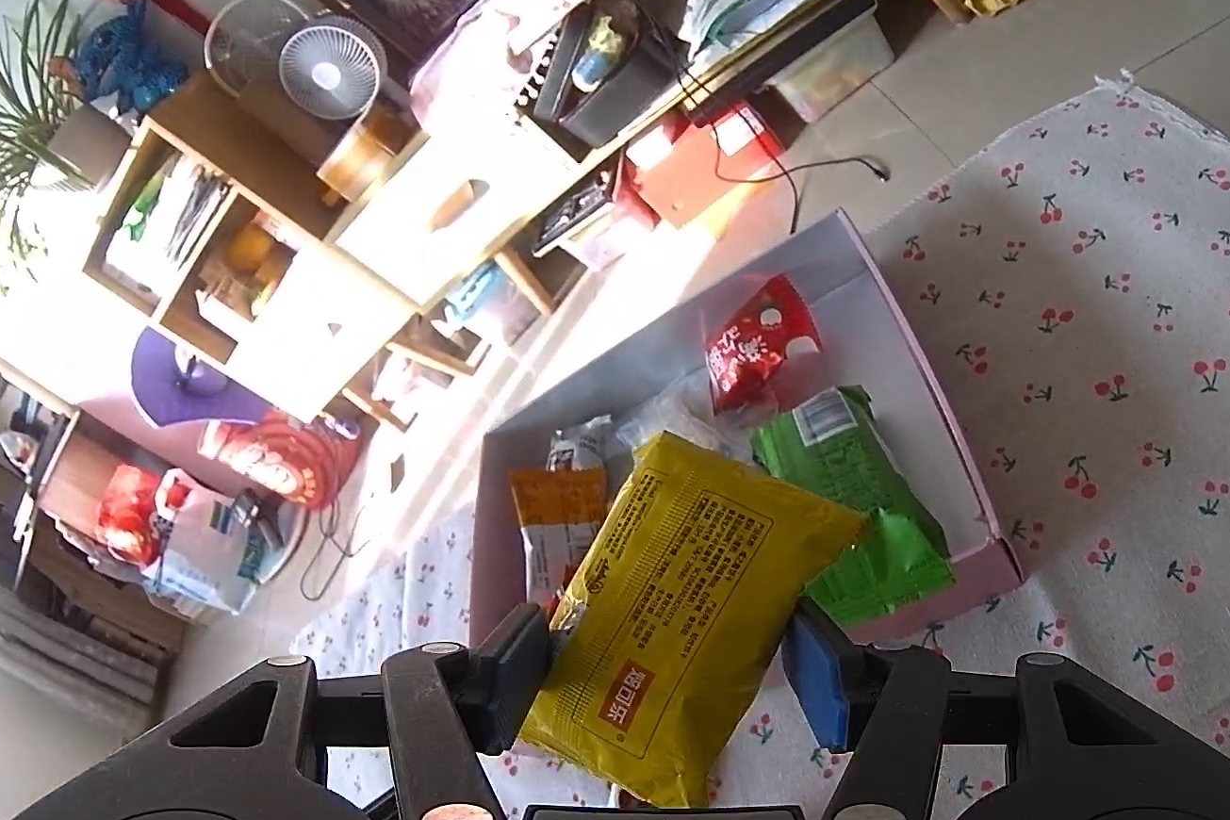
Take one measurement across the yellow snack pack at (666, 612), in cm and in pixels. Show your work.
Actual span ~ 4.1 cm
Edges: (581, 567), (767, 666)
Apparent span = sqrt((767 - 581)**2 + (666 - 567)**2) = 211 px
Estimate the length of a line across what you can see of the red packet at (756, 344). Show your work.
Actual span ~ 6.0 cm
Edges: (710, 381), (806, 305)
Apparent span = sqrt((806 - 710)**2 + (381 - 305)**2) = 122 px
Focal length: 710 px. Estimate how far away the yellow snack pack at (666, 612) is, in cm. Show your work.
Distance from the camera = focal length * actual span / apparent span = 710 * 4.1 / 211 = 13.8 cm
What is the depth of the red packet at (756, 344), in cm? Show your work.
Distance from the camera = focal length * actual span / apparent span = 710 * 6.0 / 122 = 34.9 cm
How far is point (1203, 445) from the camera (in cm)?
20.2
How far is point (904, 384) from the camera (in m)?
0.306
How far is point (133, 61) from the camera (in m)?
0.836
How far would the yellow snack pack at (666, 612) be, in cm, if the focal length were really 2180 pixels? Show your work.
Distance from the camera = focal length * actual span / apparent span = 2180 * 4.1 / 211 = 42.4 cm
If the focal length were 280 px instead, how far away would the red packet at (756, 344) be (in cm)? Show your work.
Distance from the camera = focal length * actual span / apparent span = 280 * 6.0 / 122 = 13.8 cm
